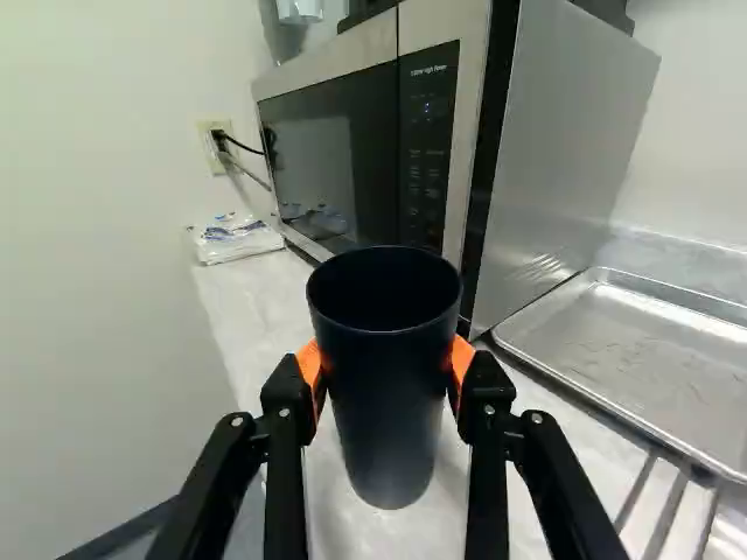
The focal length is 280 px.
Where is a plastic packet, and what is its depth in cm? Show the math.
Position in the image: (237, 237)
Edges: (197, 245), (272, 228)
Apparent size = sqrt((272 - 197)**2 + (245 - 228)**2) = 77 px
Actual size ~ 15.5 cm
Depth = focal length * actual size / apparent size = 280 * 15.5 / 77 = 56.4 cm
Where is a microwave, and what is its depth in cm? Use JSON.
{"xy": [362, 152], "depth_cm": 30.0}
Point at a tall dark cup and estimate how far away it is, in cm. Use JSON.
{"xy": [389, 410], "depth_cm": 13.0}
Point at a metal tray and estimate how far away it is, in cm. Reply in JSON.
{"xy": [654, 338], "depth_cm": 34.6}
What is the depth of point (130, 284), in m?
0.61
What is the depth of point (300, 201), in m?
0.48
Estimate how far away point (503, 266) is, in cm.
28.6
